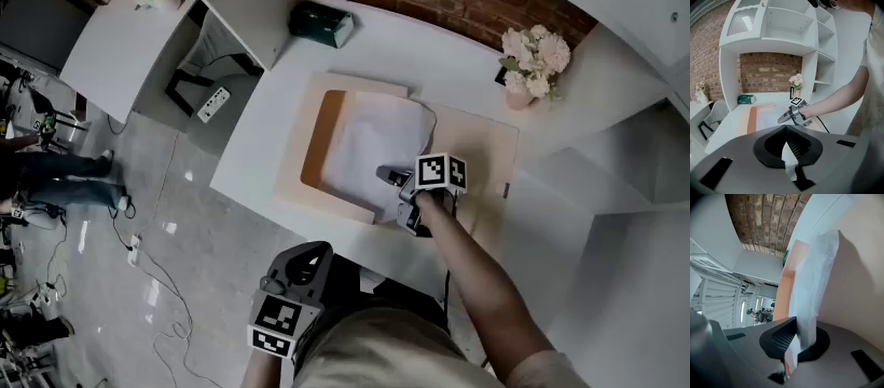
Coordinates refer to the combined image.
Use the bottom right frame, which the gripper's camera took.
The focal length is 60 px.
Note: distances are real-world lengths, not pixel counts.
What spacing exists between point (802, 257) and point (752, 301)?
4.74 metres

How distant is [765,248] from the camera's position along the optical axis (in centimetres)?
50.1

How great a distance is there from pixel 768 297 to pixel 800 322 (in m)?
2.56

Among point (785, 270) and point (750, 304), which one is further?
point (750, 304)

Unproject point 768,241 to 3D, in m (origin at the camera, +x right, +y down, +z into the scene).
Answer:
(-0.179, -0.419, 0.407)

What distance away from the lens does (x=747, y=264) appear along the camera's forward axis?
44.7 cm

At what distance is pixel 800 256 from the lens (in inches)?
6.78

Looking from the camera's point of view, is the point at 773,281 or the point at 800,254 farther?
the point at 773,281

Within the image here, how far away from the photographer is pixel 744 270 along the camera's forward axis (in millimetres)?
441

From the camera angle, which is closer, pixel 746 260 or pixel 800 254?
pixel 800 254

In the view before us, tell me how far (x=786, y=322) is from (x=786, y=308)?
0.509 ft

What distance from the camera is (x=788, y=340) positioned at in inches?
3.18

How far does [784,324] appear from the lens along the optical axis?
0.264ft

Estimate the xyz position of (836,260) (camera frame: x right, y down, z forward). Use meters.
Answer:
(0.100, -0.065, 0.084)

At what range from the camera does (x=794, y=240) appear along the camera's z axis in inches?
10.97

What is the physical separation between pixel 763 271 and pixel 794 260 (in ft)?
1.20

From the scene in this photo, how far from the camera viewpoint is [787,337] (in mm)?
81
